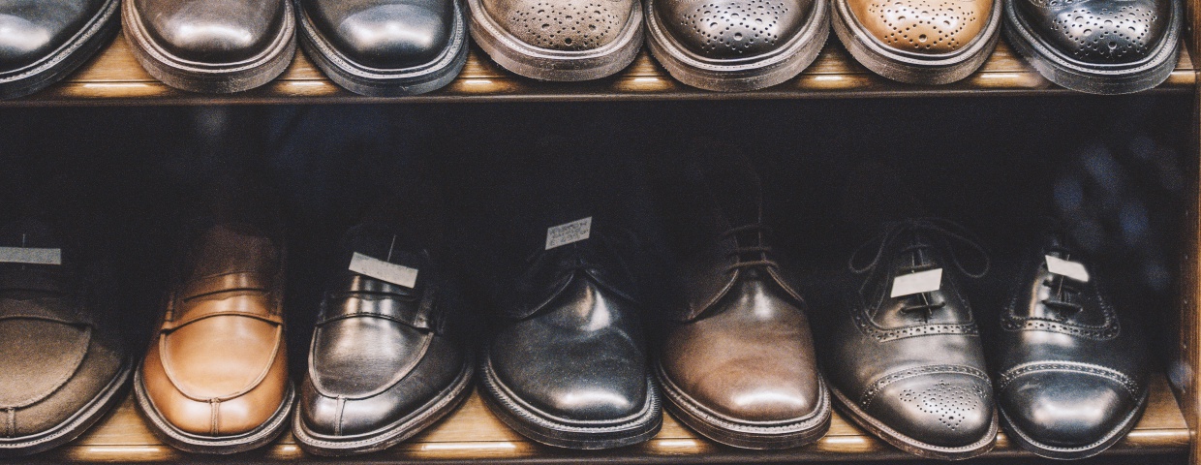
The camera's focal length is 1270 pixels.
Guess how far the shoe sole at (569, 428) is from the lens. I need it in inches.
Answer:
Approx. 32.0 inches
Depth reading at the black dress shoe at (1066, 356) (inches)?
Answer:
Approx. 34.3 inches
What is the true 3D distance from the shoe sole at (569, 428) to the black dress shoe at (1066, 356) (inches)?
Answer:
Approx. 13.6 inches
Estimate how far point (599, 43) lies from the brown leather shoe at (221, 346) in the physical scene. I need it in inches.
Answer:
Approx. 12.9 inches
Distance from camera to the brown leather shoe at (221, 346): does it exceed 20 inches?
Answer:
Yep
Depth estimate for point (148, 147), please. I need it in inches.
Answer:
Approx. 42.0 inches
Would you say point (1143, 219) or point (599, 43) is farther from the camera?
Answer:
Point (1143, 219)
Give me the direct distance from point (709, 373) to point (148, 147). I need it in inches.
Answer:
Approx. 20.8 inches
